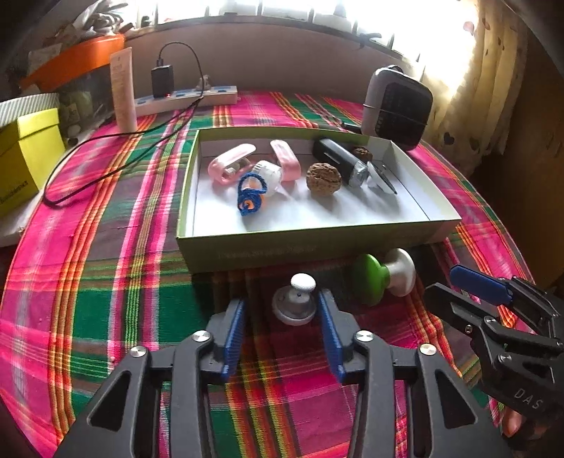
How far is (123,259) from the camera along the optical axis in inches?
5.13

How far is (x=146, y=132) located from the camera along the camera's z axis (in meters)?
0.26

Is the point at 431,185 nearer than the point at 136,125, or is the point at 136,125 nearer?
the point at 431,185

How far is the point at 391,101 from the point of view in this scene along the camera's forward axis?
0.25 metres

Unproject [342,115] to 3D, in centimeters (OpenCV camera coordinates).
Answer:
(12.7, -26.3, 39.5)

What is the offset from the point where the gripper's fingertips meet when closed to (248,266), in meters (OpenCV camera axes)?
(-0.021, -0.018, 0.005)

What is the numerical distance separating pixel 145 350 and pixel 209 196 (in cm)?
13.7

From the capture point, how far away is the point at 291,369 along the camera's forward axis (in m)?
0.10

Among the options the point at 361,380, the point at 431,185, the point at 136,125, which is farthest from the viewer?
the point at 136,125

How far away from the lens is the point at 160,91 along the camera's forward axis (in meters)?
0.30

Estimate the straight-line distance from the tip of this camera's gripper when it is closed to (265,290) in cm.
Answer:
1.1

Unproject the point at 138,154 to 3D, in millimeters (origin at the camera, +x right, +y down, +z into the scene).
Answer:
(-181, -107, 215)

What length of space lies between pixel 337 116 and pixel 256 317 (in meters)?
0.41

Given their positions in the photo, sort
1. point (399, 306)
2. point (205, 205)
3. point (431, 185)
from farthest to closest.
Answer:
point (431, 185) > point (205, 205) > point (399, 306)

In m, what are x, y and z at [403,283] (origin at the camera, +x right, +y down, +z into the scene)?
(0.079, 0.028, 0.124)

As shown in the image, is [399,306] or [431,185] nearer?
[399,306]

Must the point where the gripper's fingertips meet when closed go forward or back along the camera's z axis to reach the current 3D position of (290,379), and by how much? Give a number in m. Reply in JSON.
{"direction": "back", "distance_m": 0.030}

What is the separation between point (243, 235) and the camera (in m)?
0.11

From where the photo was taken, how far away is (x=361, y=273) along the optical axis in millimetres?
126

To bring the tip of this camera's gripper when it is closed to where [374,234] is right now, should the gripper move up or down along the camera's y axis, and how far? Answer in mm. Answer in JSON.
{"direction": "up", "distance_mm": 38}

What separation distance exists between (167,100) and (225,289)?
15.19 inches

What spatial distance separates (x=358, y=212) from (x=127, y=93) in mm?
356

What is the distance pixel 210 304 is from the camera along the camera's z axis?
12.2cm

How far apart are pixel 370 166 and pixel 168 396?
255mm

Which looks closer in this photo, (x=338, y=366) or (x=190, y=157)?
(x=338, y=366)

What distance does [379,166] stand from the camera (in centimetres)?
25.8

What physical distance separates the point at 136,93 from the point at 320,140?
55.2 cm
